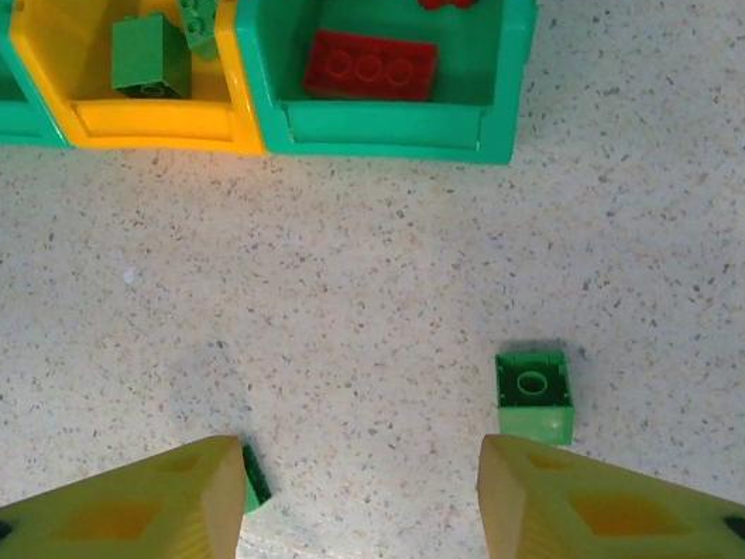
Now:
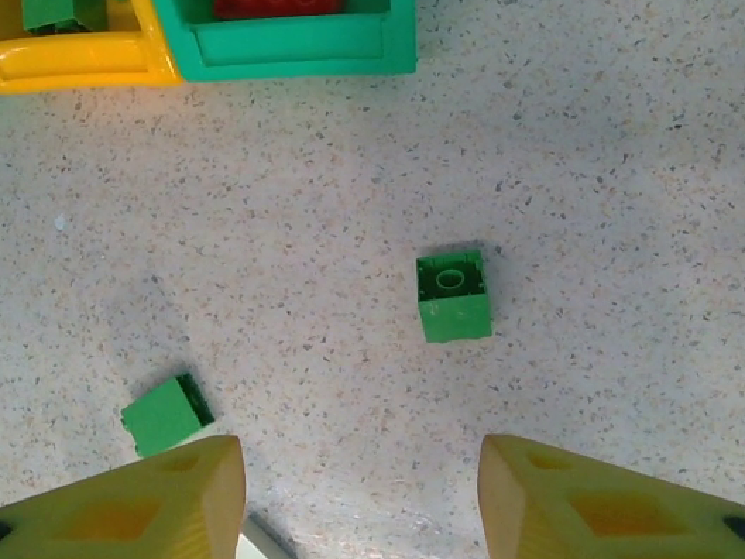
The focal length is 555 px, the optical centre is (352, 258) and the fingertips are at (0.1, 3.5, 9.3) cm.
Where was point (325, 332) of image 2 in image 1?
[392, 418]
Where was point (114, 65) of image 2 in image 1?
[200, 132]
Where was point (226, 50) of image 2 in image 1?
[315, 127]
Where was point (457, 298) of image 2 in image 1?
[541, 408]
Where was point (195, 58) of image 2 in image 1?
[283, 134]
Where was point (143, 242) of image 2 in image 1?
[211, 305]
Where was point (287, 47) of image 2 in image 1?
[378, 131]
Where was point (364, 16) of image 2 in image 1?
[463, 107]
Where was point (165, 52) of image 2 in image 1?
[254, 127]
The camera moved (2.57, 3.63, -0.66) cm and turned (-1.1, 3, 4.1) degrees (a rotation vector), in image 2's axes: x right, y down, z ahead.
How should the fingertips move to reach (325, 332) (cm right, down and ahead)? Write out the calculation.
Match in image 1: (392, 418)
Lens distortion: small
With the camera's turn undone = (392, 418) rotated by (1.1, -3, -4.1) degrees = (374, 404)
Parallax in y = 404 - 332 = 72 px
Pixels from centre = 404 - 258 = 146 px
Depth = (focal length * move down - pixels from centre * move ahead) / parallax = (555 * 3.63 - 146 * (-0.66)) / 72 = (2014.65 - (-96.36)) / 72 = 2111.01 / 72 = 29.3 cm
Right of the camera = (x - centre x) * depth / focal length = (325 - 352) * 29.3 / 555 = -1.4 cm
Down from the camera = (y - centre y) * depth / focal length = (332 - 258) * 29.3 / 555 = 3.9 cm
Offset = (right, down, depth) - fingertips = (-1.4, 3.9, 29.3) - (0.1, 3.5, 9.3) = (-1.5, 0.4, 20.0) cm
Is that point where the fingertips would close? no
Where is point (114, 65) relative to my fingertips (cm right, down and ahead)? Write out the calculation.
Match in image 1: (200, 132)
Lens distortion: small
With the camera's turn undone = (200, 132) rotated by (1.1, -3, -4.1) degrees = (158, 131)
Parallax in y = 131 - 65 = 66 px
Pixels from centre = 131 - 258 = -127 px
Depth = (focal length * move down - pixels from centre * move ahead) / parallax = (555 * 3.63 - (-127) * (-0.66)) / 66 = (2014.65 - 83.82) / 66 = 1930.83 / 66 = 29.3 cm
Right of the camera ≈ -12.6 cm
Down from the camera ≈ -10.3 cm
Offset = (right, down, depth) - fingertips = (-12.6, -10.3, 29.3) - (0.1, 3.5, 9.3) = (-12.7, -13.8, 20.0) cm
Is that point where the fingertips would close? no
